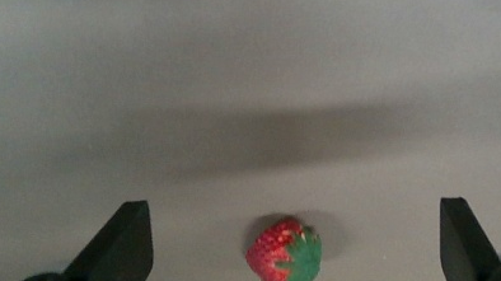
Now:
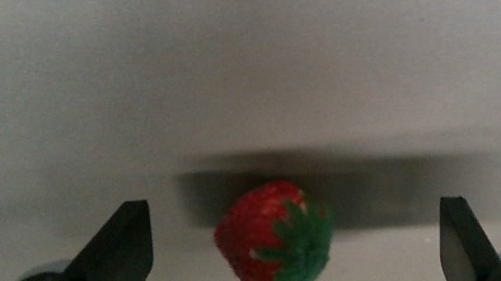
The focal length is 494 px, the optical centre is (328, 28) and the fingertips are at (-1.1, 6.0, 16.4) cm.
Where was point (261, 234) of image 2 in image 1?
[276, 254]
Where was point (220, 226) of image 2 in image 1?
[253, 250]
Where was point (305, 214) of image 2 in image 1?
[306, 241]
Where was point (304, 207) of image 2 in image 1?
[305, 237]
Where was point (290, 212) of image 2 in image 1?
[296, 240]
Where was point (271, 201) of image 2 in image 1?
[282, 233]
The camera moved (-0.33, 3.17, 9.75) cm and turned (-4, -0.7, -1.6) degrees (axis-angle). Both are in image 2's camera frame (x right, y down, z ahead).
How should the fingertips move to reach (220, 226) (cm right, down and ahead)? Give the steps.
Match in image 1: (253, 250)
Lens distortion: small
Corrected for the turn = (253, 250) rotated by (4, 0.7, 1.6) degrees = (256, 207)
Parallax in x = 256 - 220 = 36 px
Pixels from centre = 256 - 328 = -72 px
Depth = (focal length × move right - pixels from centre × move ahead) / parallax = (494 × (-0.33) - (-72) × 9.75) / 36 = (-163.02 - (-702)) / 36 = 538.98 / 36 = 15.0 cm
Right of the camera = (x - centre x) × depth / focal length = (220 - 328) × 15.0 / 494 = -3.3 cm
Down from the camera = (y - centre y) × depth / focal length = (226 - 28) × 15.0 / 494 = 6.0 cm
From the fingertips = (right, down, depth) - fingertips = (-3.3, 6.0, 15.0) - (-1.1, 6.0, 16.4) = (-2.2, 0.0, -1.4) cm
Between the fingers? maybe
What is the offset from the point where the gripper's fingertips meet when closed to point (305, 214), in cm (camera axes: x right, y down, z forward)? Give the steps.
Match in image 1: (306, 241)
Lens distortion: small, but the parallax is too slight for a reliable depth
Estimated depth ≈ 14.6 cm
Right of the camera = (x - centre x) × depth / focal length = (305 - 328) × 14.6 / 494 = -0.7 cm
Down from the camera = (y - centre y) × depth / focal length = (214 - 28) × 14.6 / 494 = 5.5 cm
From the fingertips = (right, down, depth) - fingertips = (-0.7, 5.5, 14.6) - (-1.1, 6.0, 16.4) = (0.4, -0.5, -1.8) cm
Between the fingers? yes
